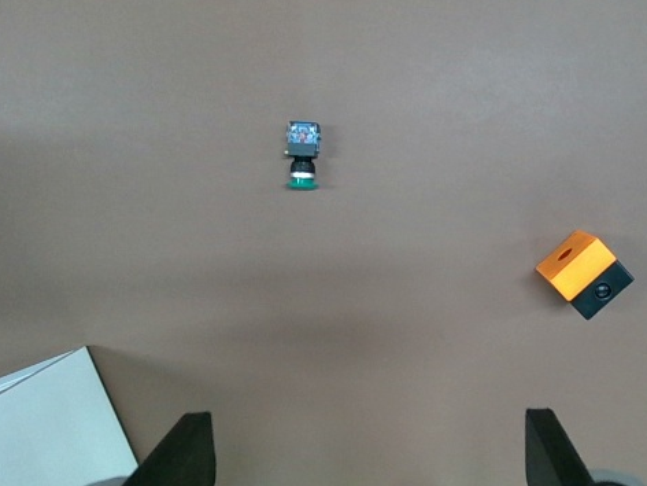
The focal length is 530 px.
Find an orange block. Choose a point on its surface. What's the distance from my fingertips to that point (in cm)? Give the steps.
Where the fingertips would meet: pixel (369, 418), depth ≈ 16.4 cm
Orange block: pixel (580, 260), depth ≈ 58.8 cm
Forward = object depth - fingertip depth = 58.8 - 16.4 = 42.4 cm
Right of the fingertips ≈ 20.6 cm
Down from the fingertips ≈ -2.0 cm
Total distance = √(forward² + right² + down²) = √(42.4² + 20.6² + (-2.0)²) = 47.2 cm
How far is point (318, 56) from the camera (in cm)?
63.8
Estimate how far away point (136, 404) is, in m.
0.693
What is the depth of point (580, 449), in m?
0.695
